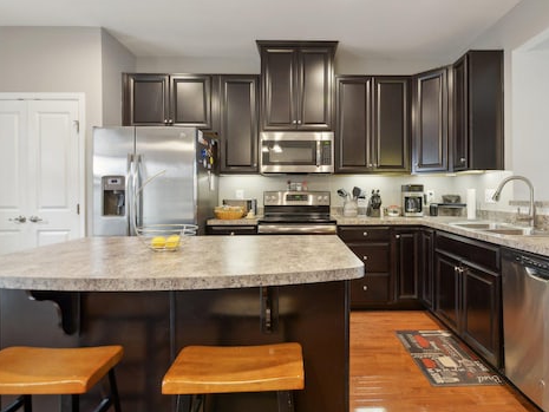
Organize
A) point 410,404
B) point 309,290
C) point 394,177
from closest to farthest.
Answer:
1. point 309,290
2. point 410,404
3. point 394,177

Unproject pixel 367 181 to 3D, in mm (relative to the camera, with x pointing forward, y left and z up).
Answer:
(3923, -1156, 310)

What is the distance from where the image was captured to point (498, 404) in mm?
1871

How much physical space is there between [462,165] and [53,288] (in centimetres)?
316

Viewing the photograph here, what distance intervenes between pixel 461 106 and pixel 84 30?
12.2 feet

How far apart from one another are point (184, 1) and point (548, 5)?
287cm

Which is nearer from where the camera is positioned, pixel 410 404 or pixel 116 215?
pixel 410 404

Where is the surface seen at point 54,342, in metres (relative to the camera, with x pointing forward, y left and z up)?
(1.44, 0.89, -0.56)

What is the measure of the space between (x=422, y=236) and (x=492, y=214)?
69 cm

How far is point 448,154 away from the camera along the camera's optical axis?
3.15 meters

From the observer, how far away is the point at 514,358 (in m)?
1.90

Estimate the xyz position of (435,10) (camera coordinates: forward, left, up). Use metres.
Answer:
(2.73, -1.43, 1.74)

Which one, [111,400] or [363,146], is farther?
[363,146]

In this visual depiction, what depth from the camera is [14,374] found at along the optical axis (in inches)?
42.7

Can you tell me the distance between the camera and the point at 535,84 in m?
2.64

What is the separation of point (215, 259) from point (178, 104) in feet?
9.33

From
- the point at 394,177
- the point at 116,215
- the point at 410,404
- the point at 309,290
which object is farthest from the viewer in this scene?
the point at 394,177

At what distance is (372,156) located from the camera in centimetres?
361

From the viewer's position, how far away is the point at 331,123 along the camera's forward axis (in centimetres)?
350

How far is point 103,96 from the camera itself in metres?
3.33

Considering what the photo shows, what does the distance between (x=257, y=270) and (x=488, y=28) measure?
348 cm

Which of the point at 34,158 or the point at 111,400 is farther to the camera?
the point at 34,158

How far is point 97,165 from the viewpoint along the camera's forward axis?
3.13 m
